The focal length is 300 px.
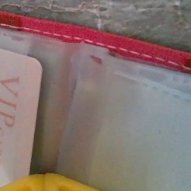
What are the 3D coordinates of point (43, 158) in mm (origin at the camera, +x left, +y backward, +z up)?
(16, -94, -19)

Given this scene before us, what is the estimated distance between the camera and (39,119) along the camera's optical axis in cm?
9.0

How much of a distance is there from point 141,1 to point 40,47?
0.03m

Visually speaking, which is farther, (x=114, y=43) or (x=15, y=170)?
(x=15, y=170)

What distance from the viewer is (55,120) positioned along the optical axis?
88 mm

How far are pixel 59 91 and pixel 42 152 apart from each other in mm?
21

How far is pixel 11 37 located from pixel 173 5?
4.4 cm

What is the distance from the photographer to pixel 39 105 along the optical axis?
8.8 cm

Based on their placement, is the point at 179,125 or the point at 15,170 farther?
the point at 15,170

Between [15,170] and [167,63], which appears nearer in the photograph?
[167,63]

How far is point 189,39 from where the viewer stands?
0.07m

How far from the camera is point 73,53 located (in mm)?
80

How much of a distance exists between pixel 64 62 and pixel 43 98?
0.043 feet

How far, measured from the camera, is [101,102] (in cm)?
8.2

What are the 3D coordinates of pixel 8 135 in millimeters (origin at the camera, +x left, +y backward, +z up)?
(27, -93, -13)

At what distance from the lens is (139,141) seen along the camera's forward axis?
8.1cm

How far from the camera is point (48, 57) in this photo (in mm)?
82
